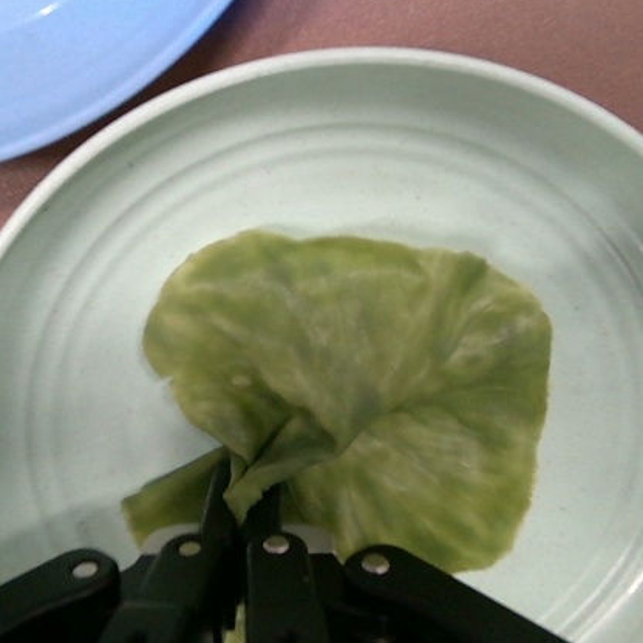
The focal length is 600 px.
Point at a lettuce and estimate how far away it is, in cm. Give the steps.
Location: (368, 374)
Endpoints: (170, 381), (544, 418)
Size in pixels = sqrt((544 - 170)^2 + (418 - 381)^2) = 376 px
True size ≈ 9.5 cm
Depth = focal length * true size / size in pixels = 600 * 9.5 / 376 = 15.2 cm
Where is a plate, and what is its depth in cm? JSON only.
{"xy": [416, 147], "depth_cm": 13.5}
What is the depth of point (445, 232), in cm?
14.6
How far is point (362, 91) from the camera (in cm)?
12.7
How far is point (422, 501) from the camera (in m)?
0.150
